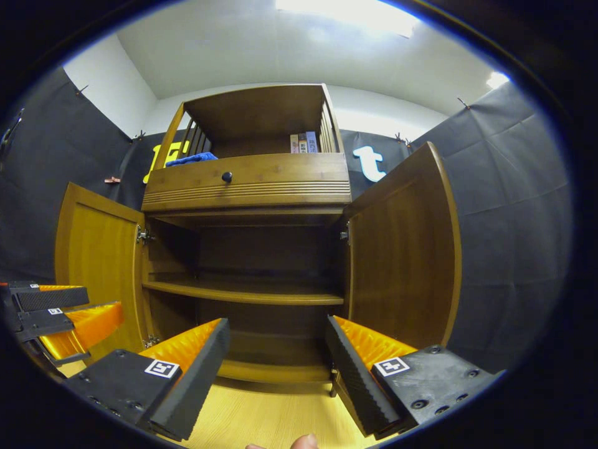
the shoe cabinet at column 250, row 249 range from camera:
0.792 meters.
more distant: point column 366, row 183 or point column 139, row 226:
Point column 366, row 183.
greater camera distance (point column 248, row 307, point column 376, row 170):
Point column 376, row 170.
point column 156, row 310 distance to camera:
0.443 meters.
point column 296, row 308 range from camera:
0.737 meters.
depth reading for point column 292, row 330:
0.707 meters.
